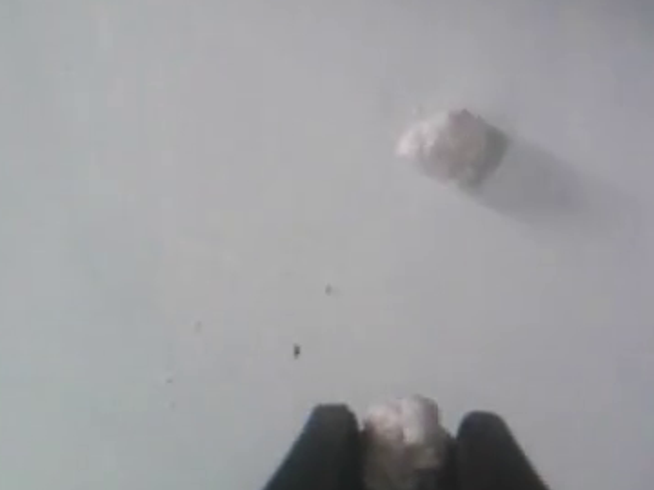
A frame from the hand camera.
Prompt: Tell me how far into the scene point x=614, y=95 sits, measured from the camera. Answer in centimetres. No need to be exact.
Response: 20 centimetres.

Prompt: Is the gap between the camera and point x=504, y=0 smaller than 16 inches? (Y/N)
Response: Y.

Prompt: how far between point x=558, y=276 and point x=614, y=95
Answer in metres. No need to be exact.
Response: They're about 0.04 metres apart.

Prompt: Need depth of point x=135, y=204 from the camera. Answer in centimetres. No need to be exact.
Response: 22 centimetres or so.

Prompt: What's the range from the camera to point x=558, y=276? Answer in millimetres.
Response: 199 millimetres from the camera.

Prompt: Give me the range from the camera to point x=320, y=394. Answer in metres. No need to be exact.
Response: About 0.21 metres from the camera.

